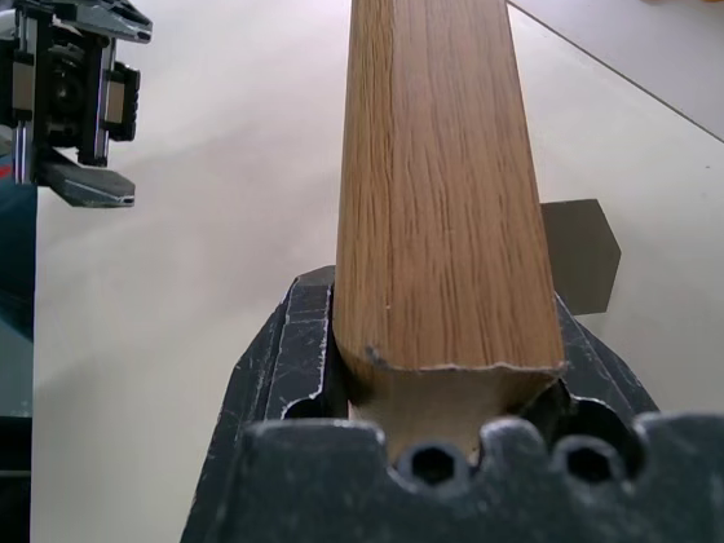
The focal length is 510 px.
> Could you check if the spot at pixel x=85, y=13 is closer to the camera than 10 centimetres? (Y/N)
N.
> How far is the spot at pixel x=151, y=314 located from the spot at pixel x=221, y=312? No need to be exact. Say it as you would aloud.
Five centimetres.
> Length of the straight line joining the spot at pixel x=219, y=198 and the spot at pixel x=85, y=13? No need to be exact. Say it as you would aloud.
Fourteen centimetres.
> Compute the depth of the spot at pixel x=371, y=295 in camera coordinates. No need to be exact. Say it as you would aloud.
Six centimetres.
> Estimate the true distance between the spot at pixel x=432, y=22 and the spot at pixel x=480, y=18. No need to be exact. Say it as you would aloud.
One centimetre.
> How much distance separates the camera from the spot at pixel x=219, y=198? No need to be exact. Say it as you would aloud.
Thirty-three centimetres.
> How much distance separates the camera from the spot at pixel x=151, y=314? No need to be exact. Say it as you would aloud.
Thirty centimetres.
> What depth would a depth sensor at the camera report for the spot at pixel x=480, y=18? No need to be exact. Say it as you would aloud.
Eight centimetres.
